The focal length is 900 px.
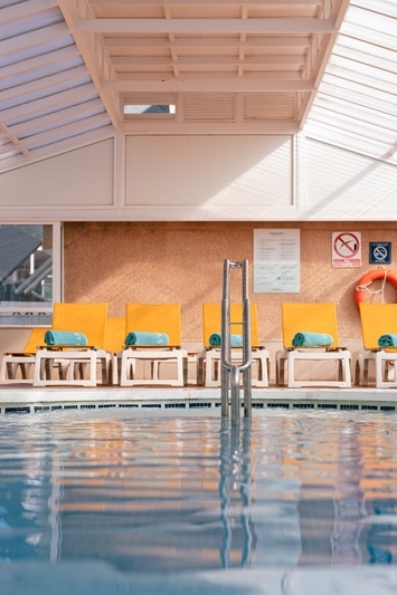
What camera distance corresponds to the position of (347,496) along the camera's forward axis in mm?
3021

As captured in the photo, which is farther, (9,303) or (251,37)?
(9,303)

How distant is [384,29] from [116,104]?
3979mm

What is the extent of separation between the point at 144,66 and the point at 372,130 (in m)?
2.91

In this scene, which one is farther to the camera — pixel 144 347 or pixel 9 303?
pixel 9 303

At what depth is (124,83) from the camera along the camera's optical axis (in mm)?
9841

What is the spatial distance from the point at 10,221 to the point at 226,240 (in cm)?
283

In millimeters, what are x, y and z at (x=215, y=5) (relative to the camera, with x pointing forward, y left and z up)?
(8396, -156, 2723)

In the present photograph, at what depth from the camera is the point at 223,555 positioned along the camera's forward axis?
214 centimetres

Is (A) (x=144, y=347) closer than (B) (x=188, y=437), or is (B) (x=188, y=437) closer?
(B) (x=188, y=437)

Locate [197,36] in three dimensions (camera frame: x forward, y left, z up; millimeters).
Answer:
(9641, 12, 2793)

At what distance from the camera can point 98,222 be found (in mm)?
12039

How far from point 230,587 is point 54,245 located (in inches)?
400

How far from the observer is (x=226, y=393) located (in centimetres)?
599

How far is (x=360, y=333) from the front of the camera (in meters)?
12.0

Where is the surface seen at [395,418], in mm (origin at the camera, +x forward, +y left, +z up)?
(6615, -1450, -890)

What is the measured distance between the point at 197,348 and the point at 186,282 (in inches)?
35.1

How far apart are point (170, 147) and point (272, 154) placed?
1318 mm

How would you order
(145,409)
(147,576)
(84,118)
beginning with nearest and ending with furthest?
(147,576) < (145,409) < (84,118)

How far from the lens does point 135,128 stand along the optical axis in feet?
38.4

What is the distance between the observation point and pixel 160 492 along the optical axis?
3063 millimetres

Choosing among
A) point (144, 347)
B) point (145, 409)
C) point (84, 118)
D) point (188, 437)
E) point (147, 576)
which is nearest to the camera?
point (147, 576)

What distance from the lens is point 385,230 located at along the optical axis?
12013mm
